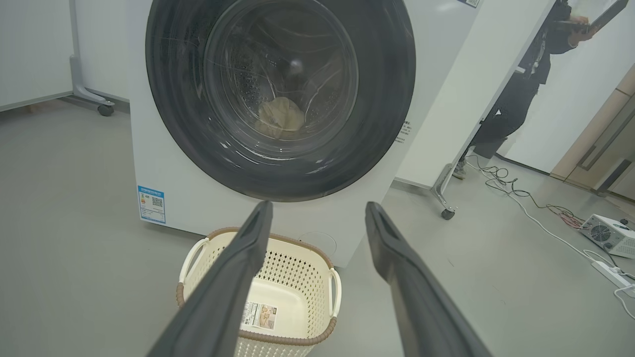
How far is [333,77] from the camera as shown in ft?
1.493

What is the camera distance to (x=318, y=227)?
604 mm

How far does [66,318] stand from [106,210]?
1.004 feet

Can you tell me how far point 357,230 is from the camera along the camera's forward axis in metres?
0.602

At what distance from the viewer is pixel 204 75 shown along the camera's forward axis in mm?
446

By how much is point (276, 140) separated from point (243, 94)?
0.120m

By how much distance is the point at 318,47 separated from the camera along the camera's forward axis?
0.435 metres

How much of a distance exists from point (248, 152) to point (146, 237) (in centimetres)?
37.2

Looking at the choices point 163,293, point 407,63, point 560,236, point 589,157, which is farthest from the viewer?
point 589,157

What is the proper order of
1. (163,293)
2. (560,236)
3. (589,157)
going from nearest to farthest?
(163,293) → (560,236) → (589,157)

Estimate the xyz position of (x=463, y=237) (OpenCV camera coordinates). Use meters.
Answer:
(0.661, 0.293, 1.085)

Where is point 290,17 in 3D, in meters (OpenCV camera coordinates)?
(-0.047, -0.271, 0.413)

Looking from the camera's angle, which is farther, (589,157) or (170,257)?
(589,157)

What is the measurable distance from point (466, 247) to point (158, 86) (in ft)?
3.914

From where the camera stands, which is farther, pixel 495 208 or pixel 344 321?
pixel 495 208

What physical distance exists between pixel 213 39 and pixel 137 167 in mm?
337

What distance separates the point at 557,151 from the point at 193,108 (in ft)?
13.297

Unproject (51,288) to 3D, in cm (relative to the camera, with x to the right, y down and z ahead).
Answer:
(-52.3, 22.6, 44.1)

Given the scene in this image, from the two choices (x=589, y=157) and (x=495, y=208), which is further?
(x=589, y=157)

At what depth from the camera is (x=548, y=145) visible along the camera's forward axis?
287.2 centimetres

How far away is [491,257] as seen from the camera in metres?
1.008

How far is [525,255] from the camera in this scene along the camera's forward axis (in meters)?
1.113

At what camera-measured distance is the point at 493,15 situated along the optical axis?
3.011 ft
